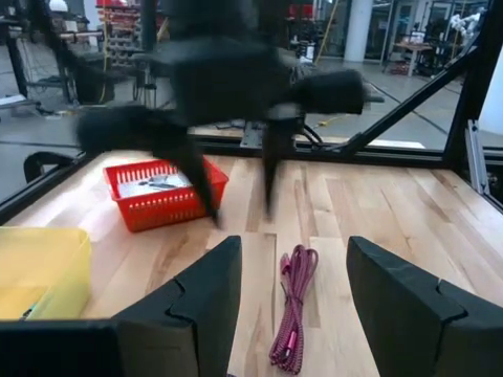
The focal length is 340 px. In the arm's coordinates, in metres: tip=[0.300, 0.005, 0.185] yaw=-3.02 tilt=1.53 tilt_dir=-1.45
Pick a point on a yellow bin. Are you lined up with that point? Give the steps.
Yellow bin: pixel (4, 271)
Where the gripper would land if it went straight down: below the image
Error right in the image ≈ -0.265 m
Error up in the image ≈ 0.189 m
Image right, in the arm's axes = (cos(yaw), sin(yaw)) = (cos(-3.02), sin(-3.02)) = (-0.993, -0.121)
Image up, in the arm's axes = (-sin(yaw), cos(yaw)) = (0.121, -0.993)
Move = error right × image right + error up × image up = -0.265 × (-0.993, -0.121) + 0.189 × (0.121, -0.993) = (0.286, -0.156) m
Target = tip + move = (0.300, 0.005) + (0.286, -0.156) = (0.586, -0.151) m
Distance to move = √(0.286² + (-0.156)²) = 0.326 m
Lined up (within 0.02 m)? 0.326 ≥ 0.02, so no
